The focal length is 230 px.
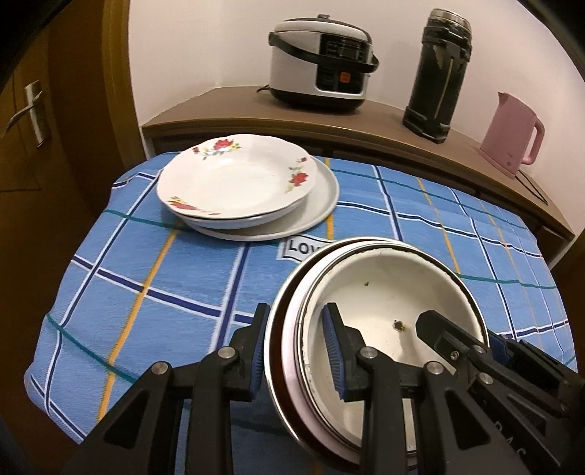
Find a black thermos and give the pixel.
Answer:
[439, 73]

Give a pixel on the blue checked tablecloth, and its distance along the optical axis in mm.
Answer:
(154,278), 174 mm

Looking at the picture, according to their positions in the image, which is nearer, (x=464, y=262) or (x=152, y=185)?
(x=464, y=262)

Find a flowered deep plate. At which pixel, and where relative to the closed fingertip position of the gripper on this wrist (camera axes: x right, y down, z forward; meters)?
[238, 175], offset (-0.070, -0.129, 0.131)

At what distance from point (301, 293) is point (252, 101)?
47.9 centimetres

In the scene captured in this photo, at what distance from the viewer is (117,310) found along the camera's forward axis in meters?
0.146

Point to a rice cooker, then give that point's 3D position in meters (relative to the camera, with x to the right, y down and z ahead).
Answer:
(322, 62), at (0.048, -0.327, 0.284)

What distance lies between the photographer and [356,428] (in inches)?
3.55

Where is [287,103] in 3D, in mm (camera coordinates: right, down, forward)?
(-15, -319, 408)

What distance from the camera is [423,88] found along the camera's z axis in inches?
12.39

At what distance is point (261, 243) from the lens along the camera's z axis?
210 mm

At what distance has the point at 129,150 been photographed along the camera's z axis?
0.306 m

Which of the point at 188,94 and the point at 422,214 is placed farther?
the point at 188,94

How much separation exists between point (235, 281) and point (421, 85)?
0.506m

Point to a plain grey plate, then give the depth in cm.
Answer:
(322, 205), 25.0 cm

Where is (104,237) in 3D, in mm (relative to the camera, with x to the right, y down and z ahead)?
(-223, -17, 194)

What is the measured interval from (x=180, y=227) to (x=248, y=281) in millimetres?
102

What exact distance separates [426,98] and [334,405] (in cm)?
51.8

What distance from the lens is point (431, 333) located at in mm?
107

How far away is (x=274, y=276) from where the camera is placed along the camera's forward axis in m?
0.187

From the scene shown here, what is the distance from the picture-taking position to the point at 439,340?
0.321ft

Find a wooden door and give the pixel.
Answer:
[33, 121]

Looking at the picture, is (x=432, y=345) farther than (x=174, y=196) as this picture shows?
No
